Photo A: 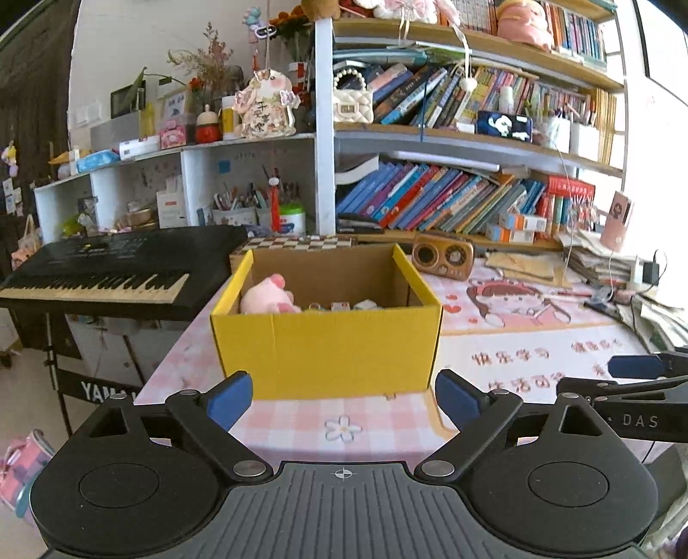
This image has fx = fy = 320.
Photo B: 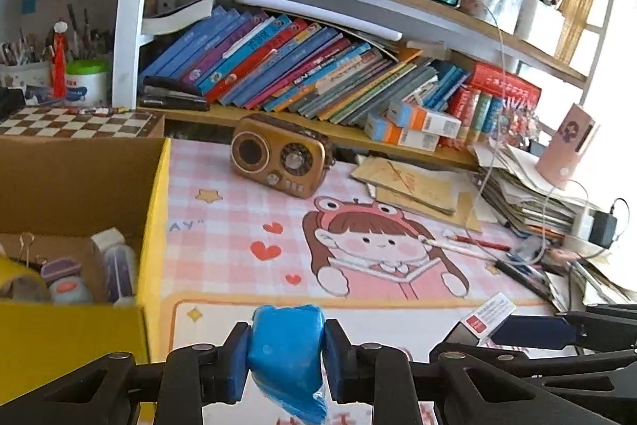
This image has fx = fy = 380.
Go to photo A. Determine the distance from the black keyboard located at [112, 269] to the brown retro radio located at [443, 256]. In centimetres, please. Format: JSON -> {"result_cm": 81.3}
